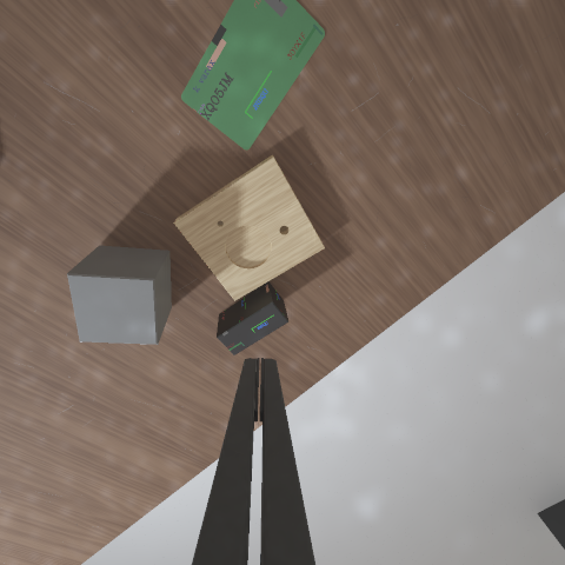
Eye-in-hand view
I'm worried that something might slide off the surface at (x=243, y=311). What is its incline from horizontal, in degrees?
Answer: 90°
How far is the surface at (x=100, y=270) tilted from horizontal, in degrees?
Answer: 89°
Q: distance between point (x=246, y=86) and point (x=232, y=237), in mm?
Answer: 101 mm
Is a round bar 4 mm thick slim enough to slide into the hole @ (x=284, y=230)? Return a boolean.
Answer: true
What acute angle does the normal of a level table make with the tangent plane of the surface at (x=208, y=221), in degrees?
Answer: 90°
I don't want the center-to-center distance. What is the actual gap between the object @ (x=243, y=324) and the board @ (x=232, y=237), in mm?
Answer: 6 mm
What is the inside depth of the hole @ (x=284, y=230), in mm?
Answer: 9 mm
